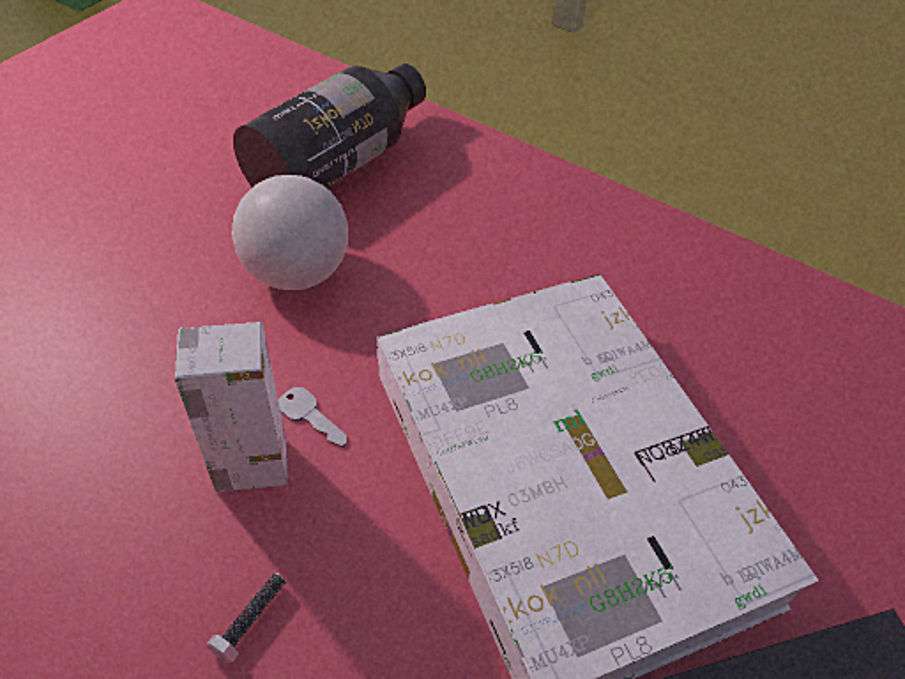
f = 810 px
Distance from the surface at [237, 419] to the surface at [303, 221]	132 millimetres
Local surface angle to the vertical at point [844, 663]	90 degrees
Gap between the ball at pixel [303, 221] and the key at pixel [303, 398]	61 millimetres
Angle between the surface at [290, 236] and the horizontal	50 degrees
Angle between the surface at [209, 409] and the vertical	0 degrees
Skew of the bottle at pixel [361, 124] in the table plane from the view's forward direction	38 degrees
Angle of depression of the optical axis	50 degrees
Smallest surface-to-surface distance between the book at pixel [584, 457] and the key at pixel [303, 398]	29 millimetres
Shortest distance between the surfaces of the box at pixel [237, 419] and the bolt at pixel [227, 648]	49 millimetres
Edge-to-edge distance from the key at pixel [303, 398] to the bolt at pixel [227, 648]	76 millimetres
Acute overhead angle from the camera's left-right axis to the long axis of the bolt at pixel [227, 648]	58 degrees
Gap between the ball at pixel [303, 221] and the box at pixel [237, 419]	88 millimetres
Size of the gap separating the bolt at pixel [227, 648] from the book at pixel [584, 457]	79 millimetres
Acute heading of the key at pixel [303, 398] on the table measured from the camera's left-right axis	42 degrees
